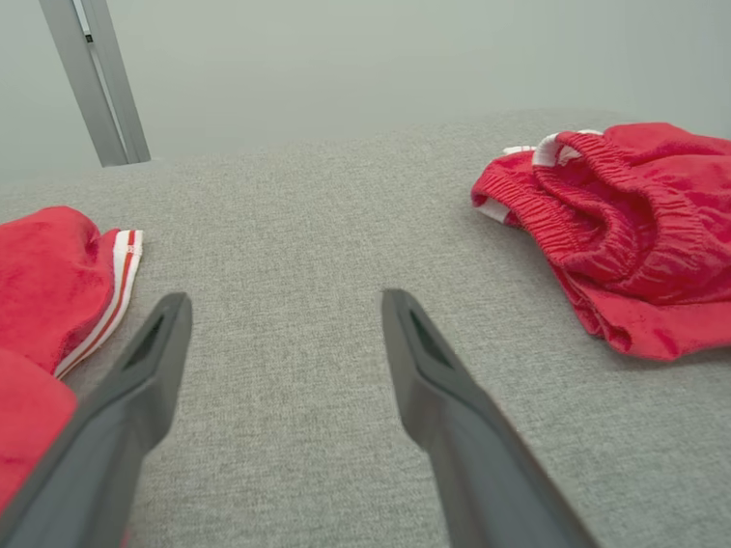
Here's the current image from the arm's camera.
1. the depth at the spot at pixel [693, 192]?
0.229 meters
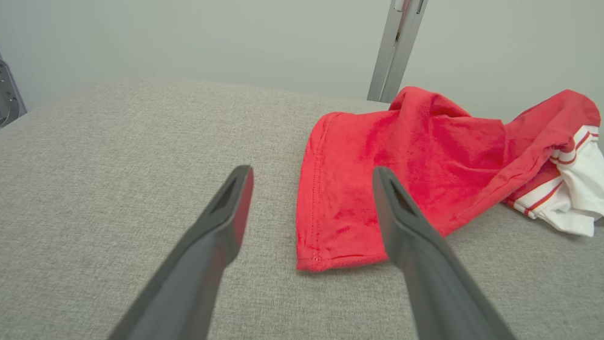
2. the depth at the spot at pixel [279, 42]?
0.693 meters
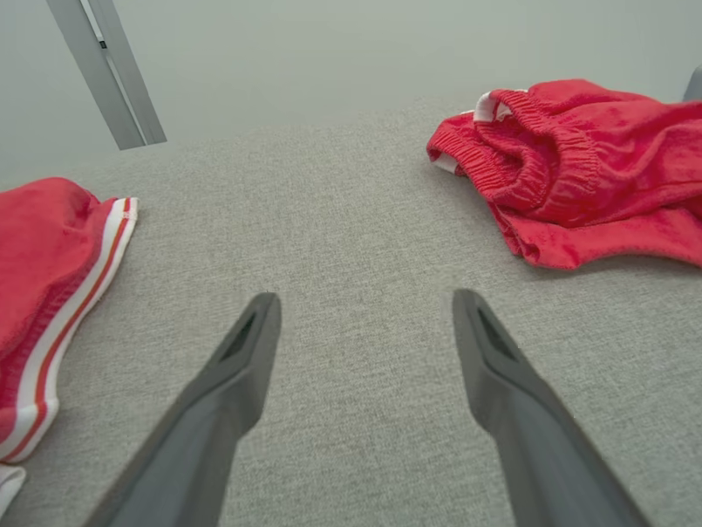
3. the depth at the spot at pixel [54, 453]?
0.159 meters
